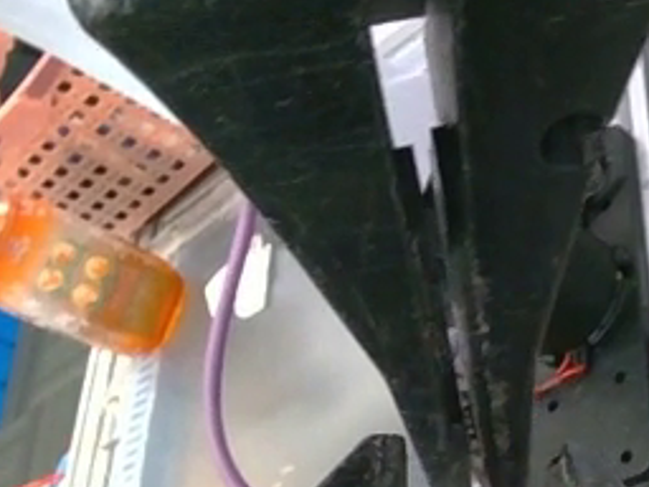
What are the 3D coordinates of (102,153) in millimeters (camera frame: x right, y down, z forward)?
(-175, -71, 938)

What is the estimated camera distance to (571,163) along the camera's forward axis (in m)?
0.122

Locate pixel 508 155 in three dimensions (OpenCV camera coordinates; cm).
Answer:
(2.0, -0.9, 11.9)

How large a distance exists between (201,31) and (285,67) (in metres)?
0.011

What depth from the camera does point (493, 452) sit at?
16.1cm

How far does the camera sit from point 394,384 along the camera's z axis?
0.149 metres

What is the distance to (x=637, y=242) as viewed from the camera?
521 mm

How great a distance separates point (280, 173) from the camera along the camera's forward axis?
118 mm

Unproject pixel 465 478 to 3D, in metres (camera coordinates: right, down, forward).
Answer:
(0.022, 0.036, 0.165)

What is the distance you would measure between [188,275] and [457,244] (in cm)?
78.3

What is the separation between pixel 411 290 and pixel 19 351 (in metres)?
3.671

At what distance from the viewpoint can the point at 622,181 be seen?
0.546 meters

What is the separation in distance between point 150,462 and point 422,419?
2.278 ft

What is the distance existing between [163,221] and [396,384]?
86.5cm

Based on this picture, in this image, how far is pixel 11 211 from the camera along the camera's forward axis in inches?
32.61

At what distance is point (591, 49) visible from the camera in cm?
10.5

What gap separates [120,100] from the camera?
89.1 centimetres

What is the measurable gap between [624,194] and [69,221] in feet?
1.463
